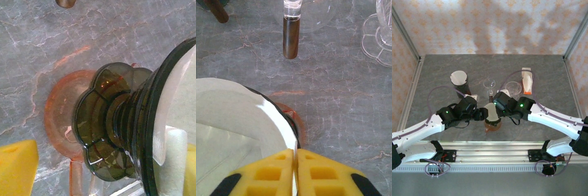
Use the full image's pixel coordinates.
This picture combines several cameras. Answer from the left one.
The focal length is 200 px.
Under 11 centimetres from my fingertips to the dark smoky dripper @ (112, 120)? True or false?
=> True
